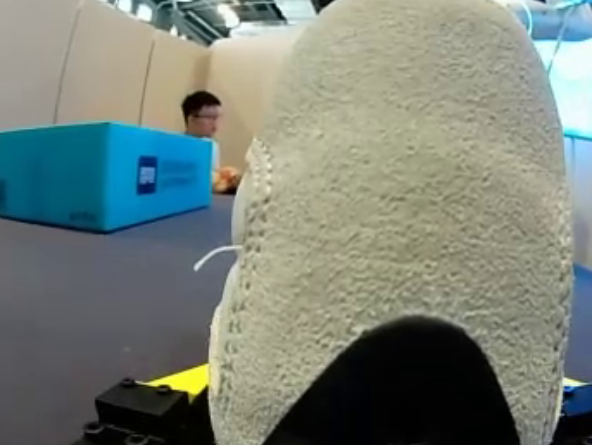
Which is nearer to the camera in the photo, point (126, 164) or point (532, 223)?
point (532, 223)

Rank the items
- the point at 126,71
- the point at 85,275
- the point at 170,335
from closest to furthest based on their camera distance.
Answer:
1. the point at 170,335
2. the point at 85,275
3. the point at 126,71

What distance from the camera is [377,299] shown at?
59mm

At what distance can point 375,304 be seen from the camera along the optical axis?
0.192ft

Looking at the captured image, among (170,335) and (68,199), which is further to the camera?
(68,199)

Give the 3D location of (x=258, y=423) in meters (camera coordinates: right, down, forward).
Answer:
(-0.009, 0.040, 0.065)

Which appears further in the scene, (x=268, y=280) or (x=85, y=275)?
(x=85, y=275)

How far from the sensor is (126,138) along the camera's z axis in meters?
0.455

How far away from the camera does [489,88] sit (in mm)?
60

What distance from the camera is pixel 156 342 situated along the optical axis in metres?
0.182

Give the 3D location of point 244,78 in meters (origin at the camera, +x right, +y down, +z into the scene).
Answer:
(-0.421, -1.071, 2.587)

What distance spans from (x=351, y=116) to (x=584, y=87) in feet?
6.659

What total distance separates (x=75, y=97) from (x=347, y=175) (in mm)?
2393

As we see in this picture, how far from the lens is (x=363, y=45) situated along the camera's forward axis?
0.065m

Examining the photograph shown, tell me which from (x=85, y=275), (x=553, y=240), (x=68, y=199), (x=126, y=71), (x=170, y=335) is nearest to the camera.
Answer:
(x=553, y=240)

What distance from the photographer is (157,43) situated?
237.1 cm

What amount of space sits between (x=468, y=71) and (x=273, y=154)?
0.042 meters

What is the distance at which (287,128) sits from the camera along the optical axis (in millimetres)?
71

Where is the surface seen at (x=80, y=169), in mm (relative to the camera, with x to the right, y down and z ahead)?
(-293, -69, 425)

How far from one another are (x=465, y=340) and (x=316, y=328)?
0.084ft

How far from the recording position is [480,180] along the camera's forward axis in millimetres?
58

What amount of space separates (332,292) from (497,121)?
45 mm

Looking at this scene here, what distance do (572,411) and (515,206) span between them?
5.6 cm
